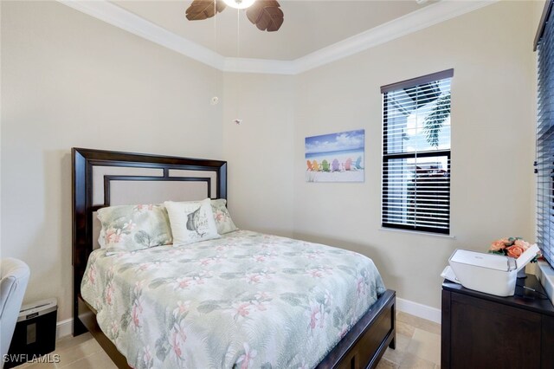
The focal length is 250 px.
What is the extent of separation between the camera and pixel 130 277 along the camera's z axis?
60.9 inches

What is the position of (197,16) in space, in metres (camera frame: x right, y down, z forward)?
(-0.60, -1.27, 1.87)

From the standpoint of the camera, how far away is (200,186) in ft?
9.96

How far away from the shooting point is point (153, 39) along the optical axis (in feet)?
8.87

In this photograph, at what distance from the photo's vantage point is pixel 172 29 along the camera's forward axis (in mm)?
2713

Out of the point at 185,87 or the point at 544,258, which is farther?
the point at 185,87

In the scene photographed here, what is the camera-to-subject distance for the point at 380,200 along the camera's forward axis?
266 cm

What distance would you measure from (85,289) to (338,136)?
2.86 m

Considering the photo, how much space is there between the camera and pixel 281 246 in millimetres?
2193

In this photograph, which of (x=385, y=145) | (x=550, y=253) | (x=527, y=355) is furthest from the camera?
(x=385, y=145)

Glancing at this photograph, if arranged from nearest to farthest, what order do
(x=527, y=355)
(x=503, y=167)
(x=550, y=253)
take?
(x=527, y=355), (x=550, y=253), (x=503, y=167)

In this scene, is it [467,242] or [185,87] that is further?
[185,87]

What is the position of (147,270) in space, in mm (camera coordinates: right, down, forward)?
(-824, 548, 1578)

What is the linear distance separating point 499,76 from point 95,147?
11.7ft

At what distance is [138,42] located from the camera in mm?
2598

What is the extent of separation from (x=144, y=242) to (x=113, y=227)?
10.3 inches

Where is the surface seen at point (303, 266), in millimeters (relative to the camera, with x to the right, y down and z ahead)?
(180, 558, 1692)

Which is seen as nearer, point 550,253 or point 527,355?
point 527,355

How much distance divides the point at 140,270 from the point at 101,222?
2.81 feet

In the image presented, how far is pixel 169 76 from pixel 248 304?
2.70 metres

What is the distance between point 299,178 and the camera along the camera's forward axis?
337 centimetres

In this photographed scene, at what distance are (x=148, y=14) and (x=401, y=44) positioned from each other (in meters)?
2.57

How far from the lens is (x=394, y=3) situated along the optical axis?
7.43ft
